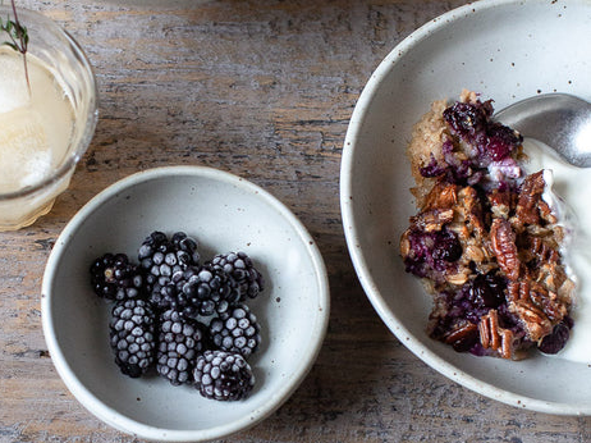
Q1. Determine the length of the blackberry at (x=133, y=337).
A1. It's about 3.0 cm long.

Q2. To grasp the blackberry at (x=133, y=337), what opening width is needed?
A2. It's about 1.8 cm across.

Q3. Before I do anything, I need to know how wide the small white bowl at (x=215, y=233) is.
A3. Close to 11.0 cm.

